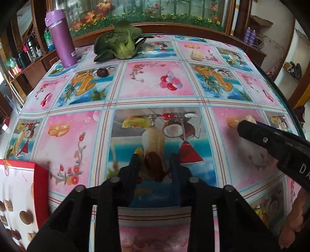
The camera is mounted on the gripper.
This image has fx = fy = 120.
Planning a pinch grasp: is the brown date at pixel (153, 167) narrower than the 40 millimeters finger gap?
Yes.
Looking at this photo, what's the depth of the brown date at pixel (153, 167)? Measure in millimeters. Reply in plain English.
Maybe 115 millimeters.
